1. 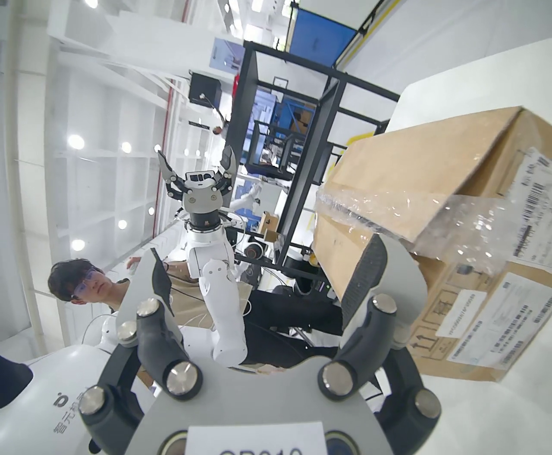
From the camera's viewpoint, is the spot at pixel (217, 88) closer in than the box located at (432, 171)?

no

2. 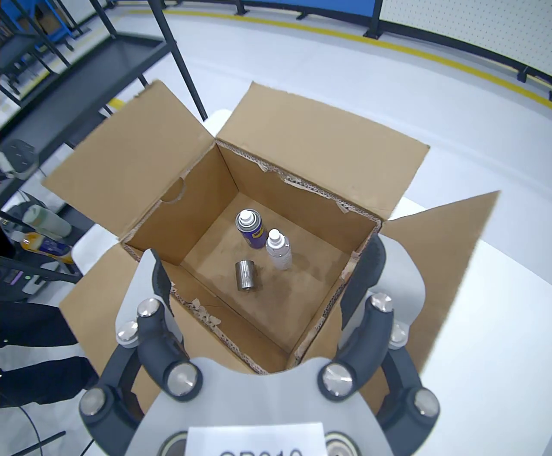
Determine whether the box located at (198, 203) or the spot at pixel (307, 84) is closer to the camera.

box located at (198, 203)

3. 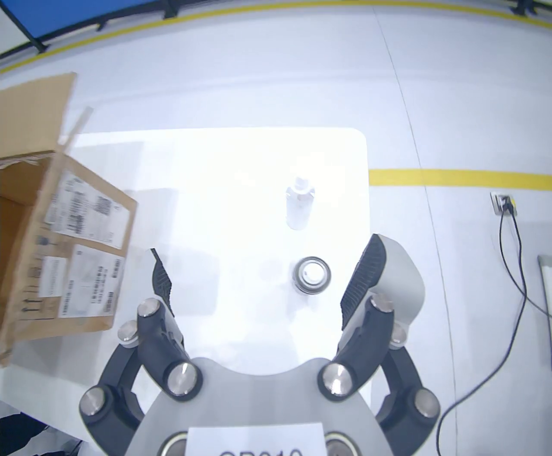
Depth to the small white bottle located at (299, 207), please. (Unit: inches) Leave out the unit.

11.2

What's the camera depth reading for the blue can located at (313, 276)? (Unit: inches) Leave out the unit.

9.0

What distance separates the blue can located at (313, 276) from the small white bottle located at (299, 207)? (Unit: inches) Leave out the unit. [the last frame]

3.8

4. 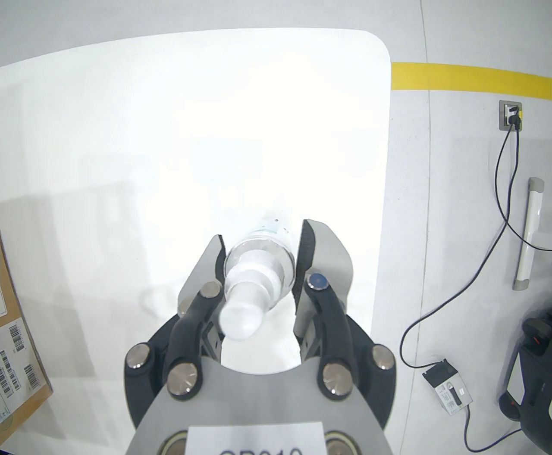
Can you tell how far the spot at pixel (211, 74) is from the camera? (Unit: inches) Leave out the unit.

7.3

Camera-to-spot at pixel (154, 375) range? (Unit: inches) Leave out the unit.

2.6

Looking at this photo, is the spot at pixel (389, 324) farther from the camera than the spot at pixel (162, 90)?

yes

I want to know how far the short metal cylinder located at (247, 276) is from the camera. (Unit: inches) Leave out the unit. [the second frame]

15.0

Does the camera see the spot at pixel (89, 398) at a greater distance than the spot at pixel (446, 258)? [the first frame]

no

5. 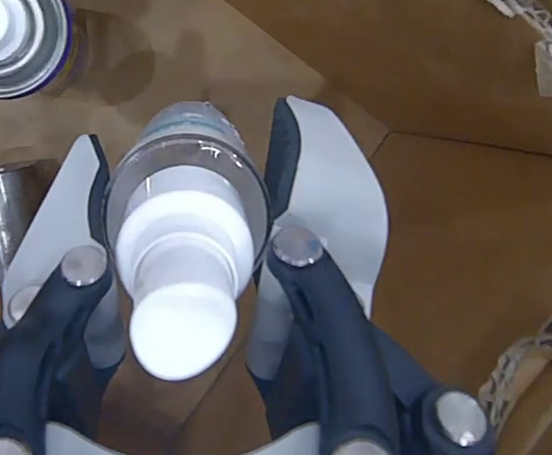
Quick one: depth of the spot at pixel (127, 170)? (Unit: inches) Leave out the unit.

4.0

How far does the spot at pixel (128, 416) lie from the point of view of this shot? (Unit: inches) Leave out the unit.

11.2

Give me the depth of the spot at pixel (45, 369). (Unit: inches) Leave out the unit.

2.9

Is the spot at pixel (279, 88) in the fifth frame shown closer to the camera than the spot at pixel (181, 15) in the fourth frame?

yes

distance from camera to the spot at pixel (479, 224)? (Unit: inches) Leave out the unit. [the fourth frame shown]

31.5

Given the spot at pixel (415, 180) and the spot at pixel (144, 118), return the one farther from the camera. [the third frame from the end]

spot at pixel (144, 118)

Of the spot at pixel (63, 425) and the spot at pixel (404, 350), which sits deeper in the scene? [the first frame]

spot at pixel (63, 425)

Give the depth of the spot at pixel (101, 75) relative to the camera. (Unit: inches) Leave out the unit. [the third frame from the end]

59.9

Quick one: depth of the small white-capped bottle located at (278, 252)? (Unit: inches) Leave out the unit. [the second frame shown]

12.5

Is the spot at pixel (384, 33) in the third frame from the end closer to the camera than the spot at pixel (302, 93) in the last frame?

no

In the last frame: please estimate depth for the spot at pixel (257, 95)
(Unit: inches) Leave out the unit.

9.9

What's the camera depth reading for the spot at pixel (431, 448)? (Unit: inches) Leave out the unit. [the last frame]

2.9

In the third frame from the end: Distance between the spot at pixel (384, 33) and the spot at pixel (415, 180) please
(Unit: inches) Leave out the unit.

44.4

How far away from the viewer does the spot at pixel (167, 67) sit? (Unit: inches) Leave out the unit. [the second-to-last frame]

7.3

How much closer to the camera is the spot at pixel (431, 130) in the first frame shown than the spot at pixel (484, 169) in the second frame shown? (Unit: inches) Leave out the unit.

34.2

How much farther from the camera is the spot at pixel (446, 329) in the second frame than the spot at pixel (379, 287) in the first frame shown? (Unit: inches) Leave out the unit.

10.2

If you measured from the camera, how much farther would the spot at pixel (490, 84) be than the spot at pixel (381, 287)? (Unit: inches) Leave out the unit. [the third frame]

40.7

